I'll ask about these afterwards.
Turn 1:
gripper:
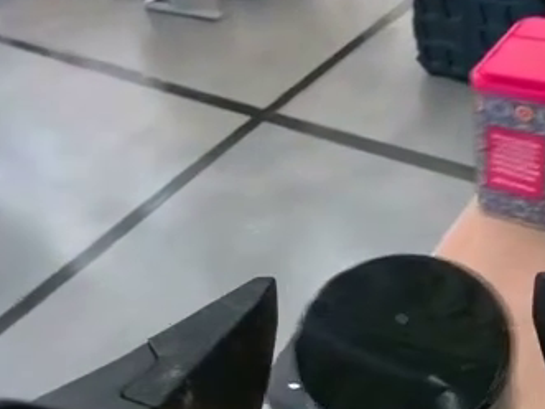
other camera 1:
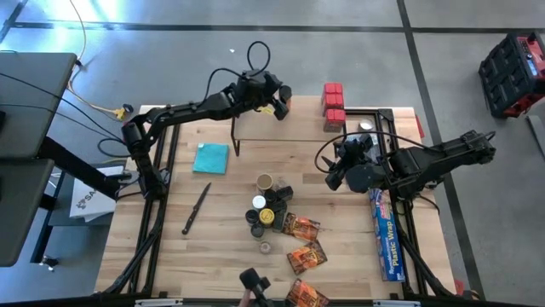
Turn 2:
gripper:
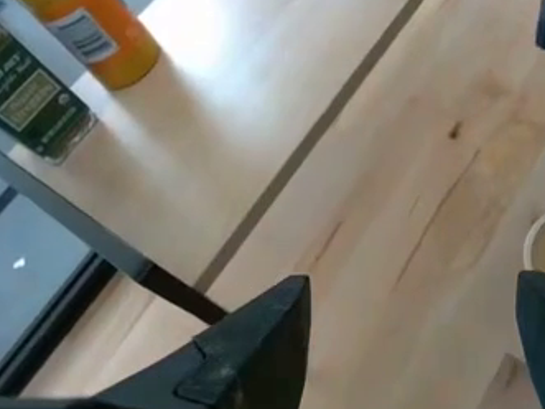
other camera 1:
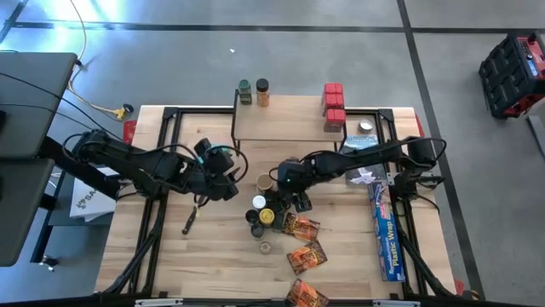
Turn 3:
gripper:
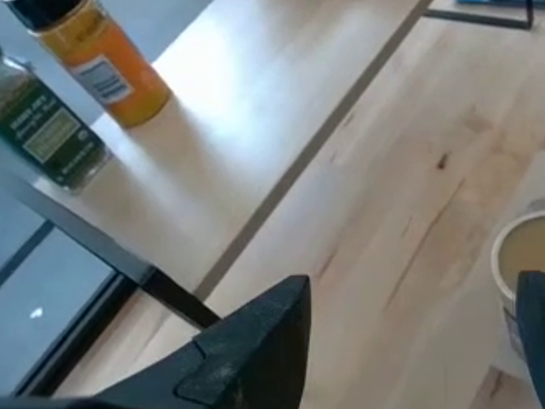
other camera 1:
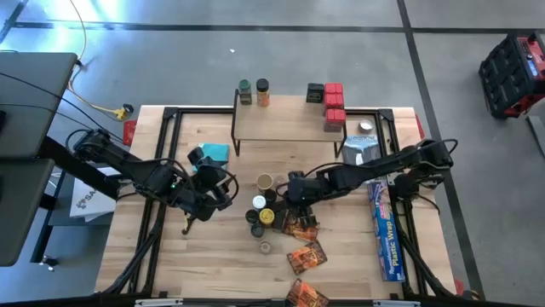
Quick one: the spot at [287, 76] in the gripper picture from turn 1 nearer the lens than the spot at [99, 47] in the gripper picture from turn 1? Yes.
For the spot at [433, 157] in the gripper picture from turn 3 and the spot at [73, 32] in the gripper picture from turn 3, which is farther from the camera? The spot at [433, 157] in the gripper picture from turn 3.
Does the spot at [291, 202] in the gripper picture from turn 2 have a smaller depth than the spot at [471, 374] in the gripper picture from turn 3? No.
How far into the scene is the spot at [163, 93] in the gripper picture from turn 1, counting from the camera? 8.8ft.
